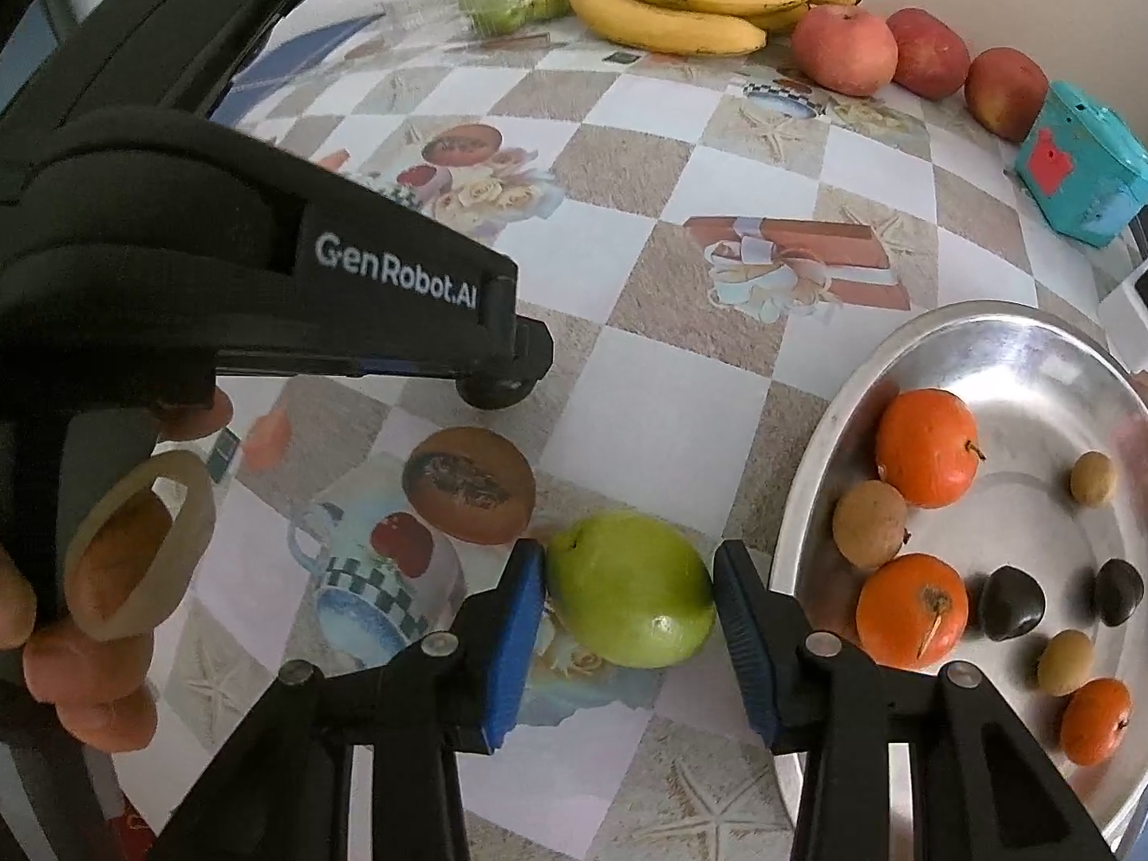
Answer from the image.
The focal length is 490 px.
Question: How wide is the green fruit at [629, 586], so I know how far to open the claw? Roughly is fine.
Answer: 0.04 meters.

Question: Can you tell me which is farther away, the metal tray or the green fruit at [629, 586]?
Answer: The metal tray.

